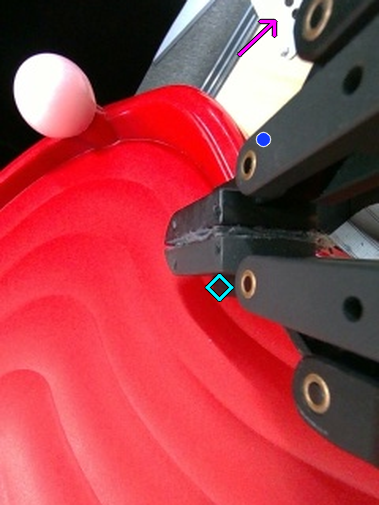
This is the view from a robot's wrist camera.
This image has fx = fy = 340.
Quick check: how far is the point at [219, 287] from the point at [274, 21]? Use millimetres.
543 mm
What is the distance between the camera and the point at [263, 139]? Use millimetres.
70 mm
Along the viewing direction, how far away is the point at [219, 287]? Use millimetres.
95 mm
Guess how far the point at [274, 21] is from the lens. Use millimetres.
508 mm
